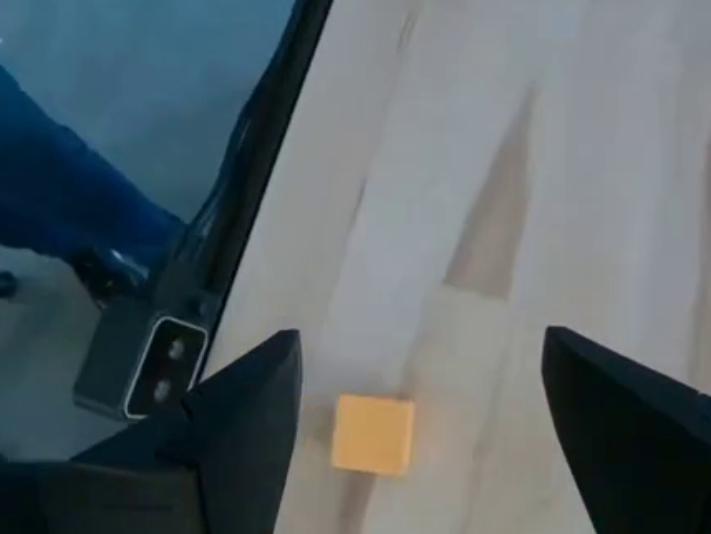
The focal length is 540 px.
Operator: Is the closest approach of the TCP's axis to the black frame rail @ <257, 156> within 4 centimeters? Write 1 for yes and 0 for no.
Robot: 0
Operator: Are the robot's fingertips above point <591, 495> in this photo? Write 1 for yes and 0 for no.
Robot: 1.
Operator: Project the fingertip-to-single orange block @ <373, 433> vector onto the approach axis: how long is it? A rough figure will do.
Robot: Only counting the approach direction, the single orange block @ <373, 433> is forward of the fingertip plane by 8 centimeters.
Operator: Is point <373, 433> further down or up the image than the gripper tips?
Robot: Point <373, 433> is further down in the image.
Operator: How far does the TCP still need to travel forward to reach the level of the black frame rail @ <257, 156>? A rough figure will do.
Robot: The forward offset of the black frame rail @ <257, 156> from the gripper's fingertips along the approach axis is 19 centimeters.
